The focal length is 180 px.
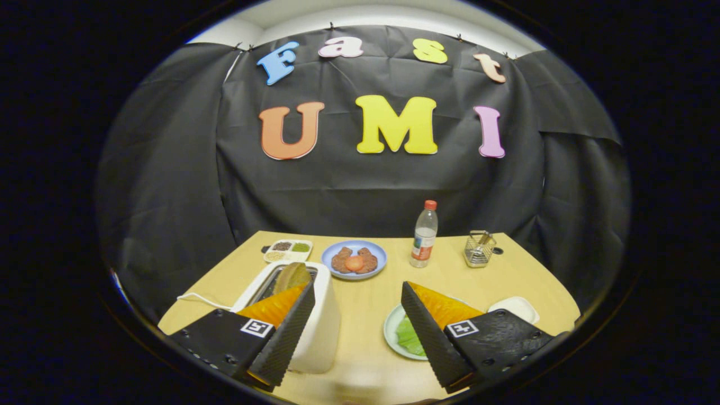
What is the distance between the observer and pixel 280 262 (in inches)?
10.46

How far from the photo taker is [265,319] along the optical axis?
0.08m

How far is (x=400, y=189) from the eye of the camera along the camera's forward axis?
763 mm

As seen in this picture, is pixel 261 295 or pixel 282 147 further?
pixel 282 147

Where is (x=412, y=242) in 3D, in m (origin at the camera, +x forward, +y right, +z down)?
(0.671, 0.181, 0.159)

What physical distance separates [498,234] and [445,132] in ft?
1.97

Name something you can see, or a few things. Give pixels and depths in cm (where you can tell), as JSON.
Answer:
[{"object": "pale round tray", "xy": [389, 332], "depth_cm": 26.1}, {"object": "blue plate", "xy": [337, 250], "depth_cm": 57.7}, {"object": "white toaster", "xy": [323, 332], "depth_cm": 17.3}, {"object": "bottle", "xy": [424, 236], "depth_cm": 46.8}, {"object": "divided tray", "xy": [288, 251], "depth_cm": 54.3}, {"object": "white dish", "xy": [517, 307]}]

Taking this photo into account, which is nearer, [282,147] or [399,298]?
[399,298]

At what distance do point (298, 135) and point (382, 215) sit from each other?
546 mm

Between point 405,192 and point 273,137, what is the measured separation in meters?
0.65

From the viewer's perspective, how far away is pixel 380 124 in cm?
68.4

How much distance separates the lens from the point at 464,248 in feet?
1.96

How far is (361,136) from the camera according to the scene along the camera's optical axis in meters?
0.70

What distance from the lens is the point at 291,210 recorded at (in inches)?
30.43

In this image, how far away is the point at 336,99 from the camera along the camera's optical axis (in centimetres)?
64.4

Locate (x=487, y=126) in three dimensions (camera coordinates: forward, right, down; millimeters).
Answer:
(638, 591, -443)

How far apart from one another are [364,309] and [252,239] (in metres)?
0.56

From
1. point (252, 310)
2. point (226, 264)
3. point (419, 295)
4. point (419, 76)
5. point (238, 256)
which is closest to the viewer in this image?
point (252, 310)
